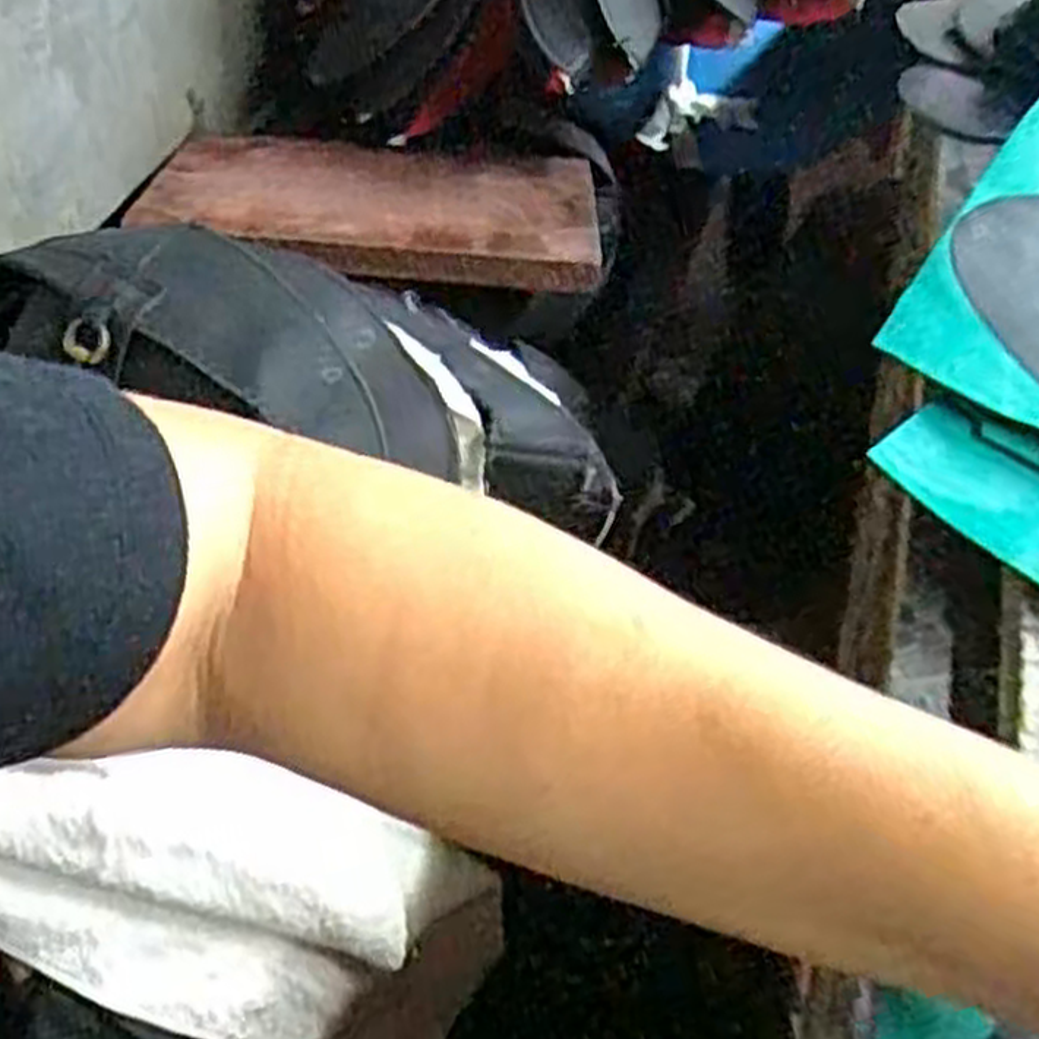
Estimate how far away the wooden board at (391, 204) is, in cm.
74.1
